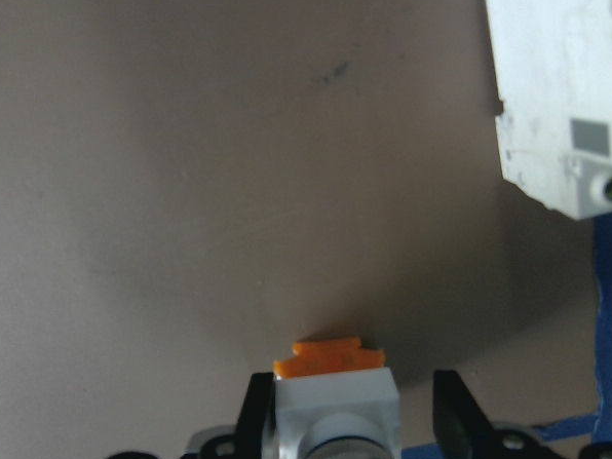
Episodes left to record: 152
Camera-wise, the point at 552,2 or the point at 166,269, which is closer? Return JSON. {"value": "point at 552,2"}
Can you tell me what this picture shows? A black gripper is around a white, blocky object with an orange part, above a brownish-grey surface with blue strips and another white object at the upper right.
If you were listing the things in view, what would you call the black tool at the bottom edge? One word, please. Gripper
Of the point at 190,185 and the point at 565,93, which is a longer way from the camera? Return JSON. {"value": "point at 190,185"}
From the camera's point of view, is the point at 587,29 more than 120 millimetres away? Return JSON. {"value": false}
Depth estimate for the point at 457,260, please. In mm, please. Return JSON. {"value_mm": 161}
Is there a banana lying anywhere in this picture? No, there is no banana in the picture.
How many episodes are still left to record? 152 episodes
